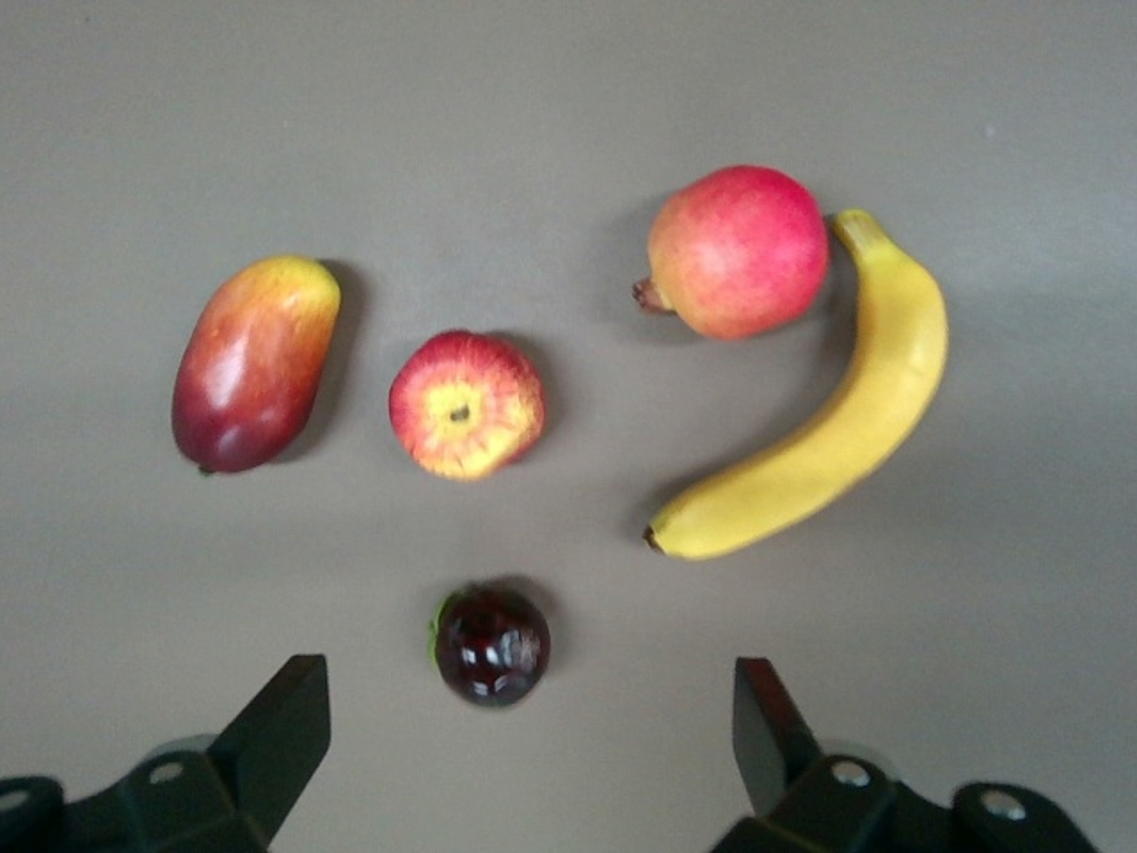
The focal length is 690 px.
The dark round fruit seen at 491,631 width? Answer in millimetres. About 58 mm.
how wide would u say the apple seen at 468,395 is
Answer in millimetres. About 69 mm.
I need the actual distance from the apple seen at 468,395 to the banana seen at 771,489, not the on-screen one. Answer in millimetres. About 149 mm.
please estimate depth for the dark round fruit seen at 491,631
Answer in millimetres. About 341 mm.
